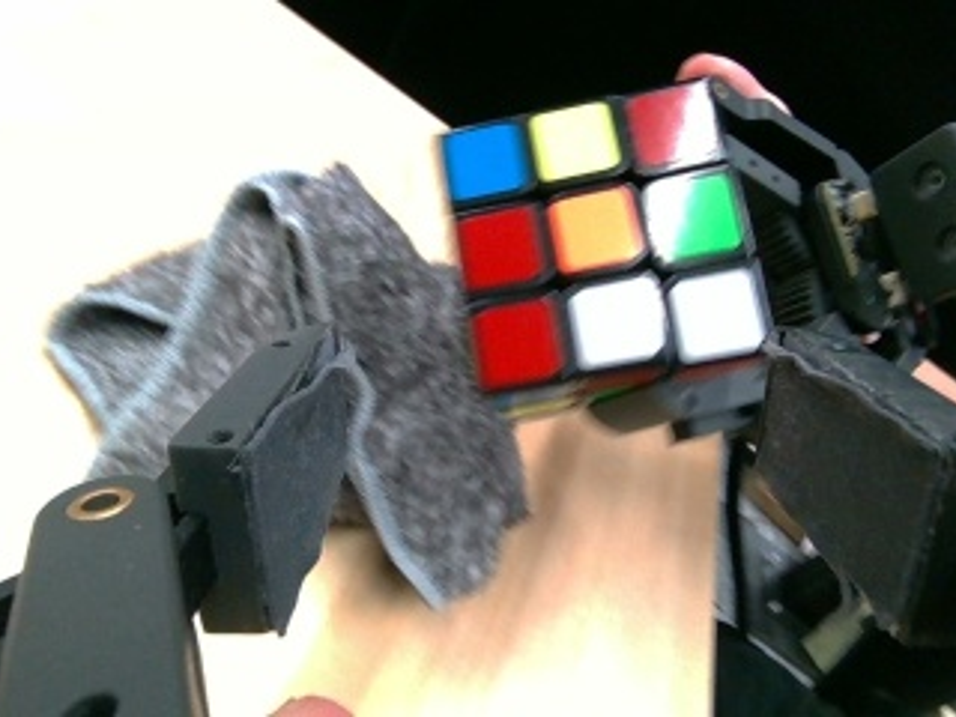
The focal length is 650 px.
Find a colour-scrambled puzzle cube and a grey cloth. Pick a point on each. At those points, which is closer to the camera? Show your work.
Colour-scrambled puzzle cube: pixel (593, 186), depth ~ 13.6 cm
Grey cloth: pixel (306, 261), depth ~ 19.6 cm
Compare the depths: 13.6 < 19.6
Closer to the camera: colour-scrambled puzzle cube
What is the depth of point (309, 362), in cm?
9.0
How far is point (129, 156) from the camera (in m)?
0.28
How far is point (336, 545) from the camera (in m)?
0.21
